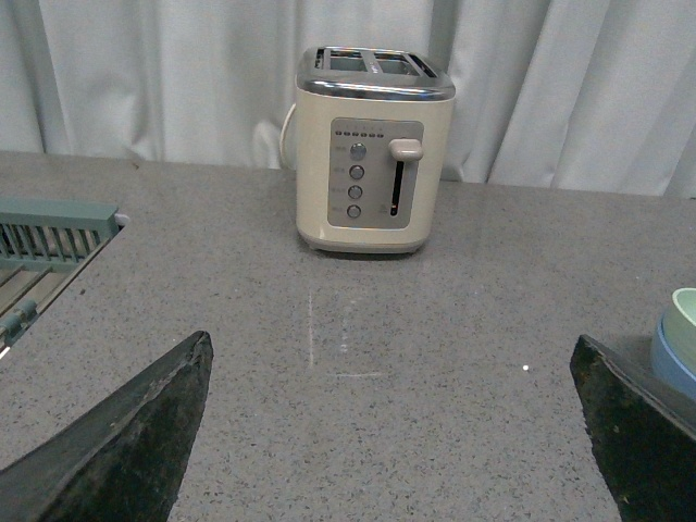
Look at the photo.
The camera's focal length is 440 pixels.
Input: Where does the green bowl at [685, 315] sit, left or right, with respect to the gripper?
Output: right
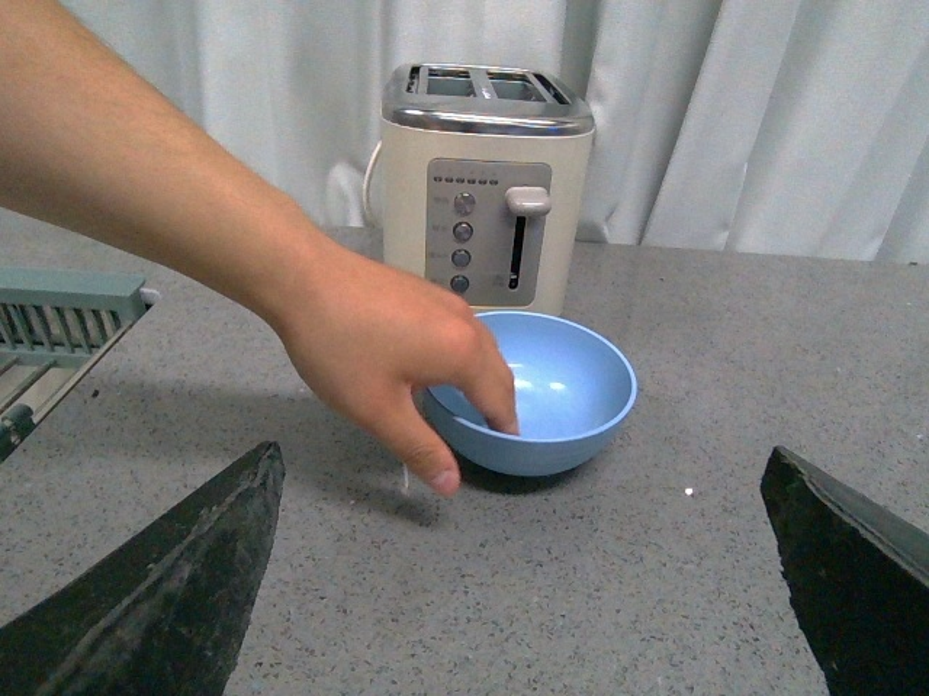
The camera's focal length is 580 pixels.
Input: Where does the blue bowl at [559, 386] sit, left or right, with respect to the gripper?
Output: right
